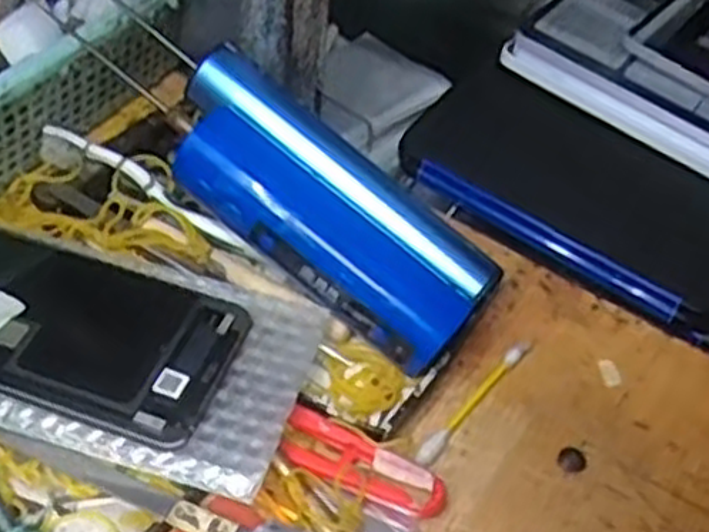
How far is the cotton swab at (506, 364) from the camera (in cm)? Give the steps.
Edge pixels: (521, 343), (418, 464)
Real size: about 6.3 cm
Size in the image = sqrt((521 - 418)^2 + (464 - 343)^2) = 159 px
Focal length: about 940 px
Depth = focal length * real size / size in the image = 940 * 6.3 / 159 = 37.2 cm
